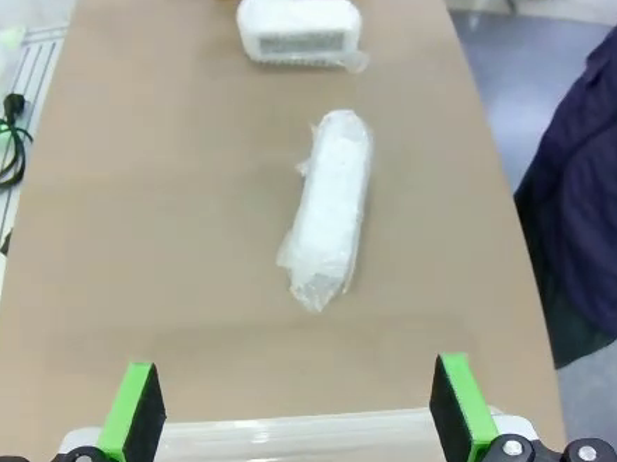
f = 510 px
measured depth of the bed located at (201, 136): No bed in this image.
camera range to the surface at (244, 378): 48 cm.
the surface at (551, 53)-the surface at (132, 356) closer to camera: The surface at (132, 356).
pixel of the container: (261, 429)
